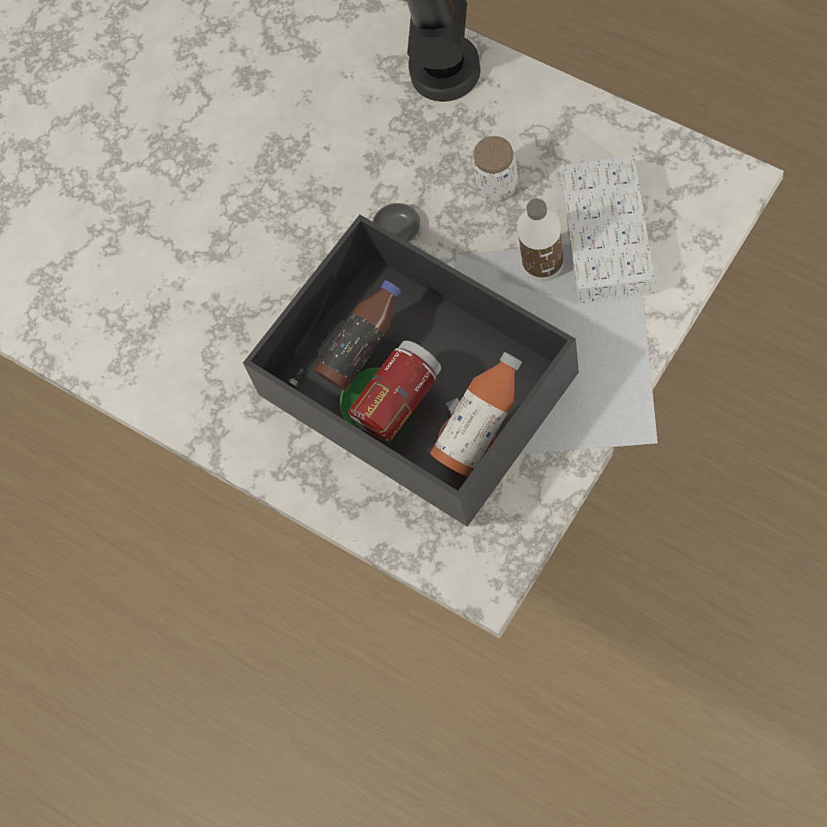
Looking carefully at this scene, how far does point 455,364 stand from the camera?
2750 mm

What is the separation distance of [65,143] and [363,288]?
0.601m

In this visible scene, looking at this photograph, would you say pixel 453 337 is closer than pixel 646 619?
Yes

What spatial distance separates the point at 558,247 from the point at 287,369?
0.464 meters

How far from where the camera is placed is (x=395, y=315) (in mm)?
2796

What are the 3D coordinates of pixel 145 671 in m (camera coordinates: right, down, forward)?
(-0.542, 0.521, 3.583)

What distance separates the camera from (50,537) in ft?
12.222

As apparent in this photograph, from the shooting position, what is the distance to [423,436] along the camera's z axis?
270.8 cm

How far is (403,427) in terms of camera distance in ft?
8.917

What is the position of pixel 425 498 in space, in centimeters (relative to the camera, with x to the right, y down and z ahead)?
(1.8, 12.7, 265.8)

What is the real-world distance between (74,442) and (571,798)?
130.2cm

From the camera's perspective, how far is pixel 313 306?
275.5 centimetres

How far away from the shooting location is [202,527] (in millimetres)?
3693

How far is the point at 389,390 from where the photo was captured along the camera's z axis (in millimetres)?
2622

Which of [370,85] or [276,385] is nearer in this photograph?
[276,385]

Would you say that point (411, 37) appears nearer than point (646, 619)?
Yes

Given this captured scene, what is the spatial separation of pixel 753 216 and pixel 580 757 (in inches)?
46.07
